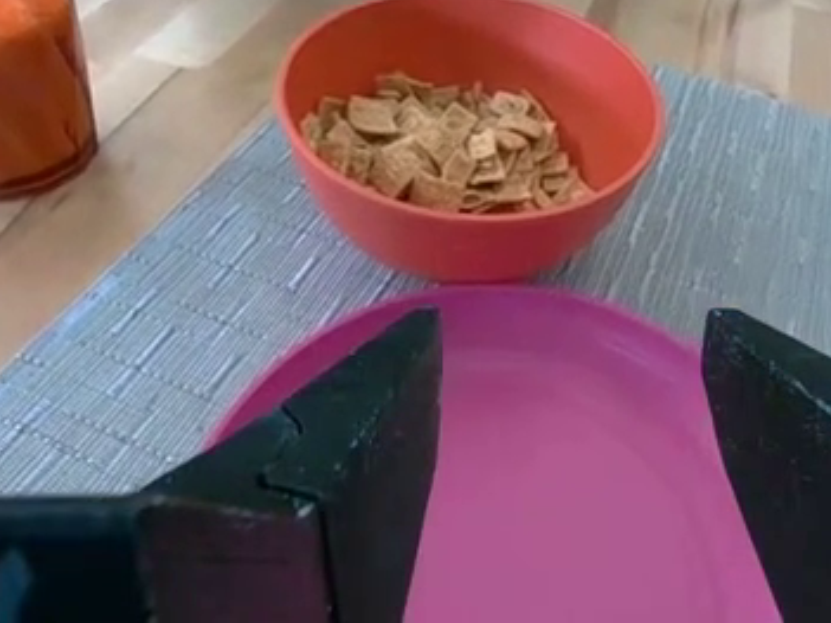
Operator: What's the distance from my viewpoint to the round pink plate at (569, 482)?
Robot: 25.9 centimeters
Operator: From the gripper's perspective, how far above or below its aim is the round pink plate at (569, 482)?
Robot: 12.1 centimeters down
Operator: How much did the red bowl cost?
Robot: The photo can't tell us the bowl's price.
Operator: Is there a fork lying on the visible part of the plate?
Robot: No, there is no fork on the visible part of the plate.
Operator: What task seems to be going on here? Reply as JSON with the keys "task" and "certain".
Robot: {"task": "handling tableware at a breakfast setting, perhaps the bowl of cereal or the plate", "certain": false}
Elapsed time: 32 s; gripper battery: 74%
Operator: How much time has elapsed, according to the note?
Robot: 32 seconds
